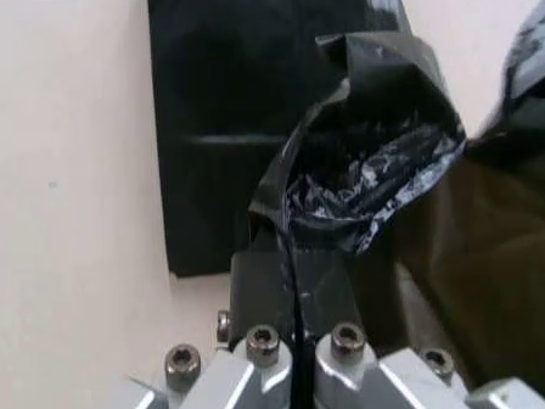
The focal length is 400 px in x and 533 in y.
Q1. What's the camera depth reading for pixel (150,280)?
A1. 453 millimetres

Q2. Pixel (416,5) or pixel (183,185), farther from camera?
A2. pixel (416,5)

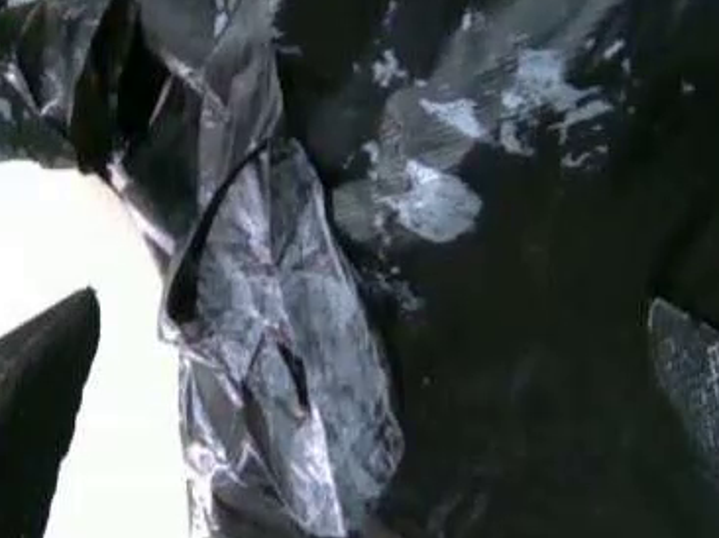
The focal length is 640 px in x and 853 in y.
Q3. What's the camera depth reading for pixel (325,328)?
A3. 149 millimetres

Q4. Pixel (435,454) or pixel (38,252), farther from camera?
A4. pixel (38,252)

